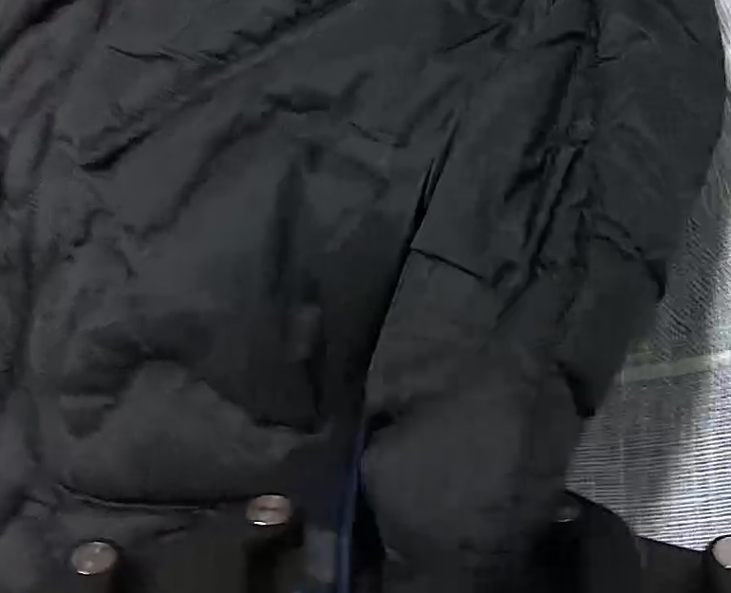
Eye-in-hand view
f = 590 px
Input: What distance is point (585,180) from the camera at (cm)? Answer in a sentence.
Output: The camera is separated from point (585,180) by 11.1 cm.
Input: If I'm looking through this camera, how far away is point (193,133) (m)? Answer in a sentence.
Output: From the viewpoint of this photo, point (193,133) is 0.178 m away.
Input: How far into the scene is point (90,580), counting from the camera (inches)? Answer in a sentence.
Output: The z-distance from the camera to point (90,580) is 2.7 in.
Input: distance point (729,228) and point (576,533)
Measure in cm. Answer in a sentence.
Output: Measured point to point, point (729,228) and point (576,533) are 7.9 cm apart.
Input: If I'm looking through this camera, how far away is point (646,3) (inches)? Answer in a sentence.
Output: The z-distance from the camera to point (646,3) is 4.4 in.
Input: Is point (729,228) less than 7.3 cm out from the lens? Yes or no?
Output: no
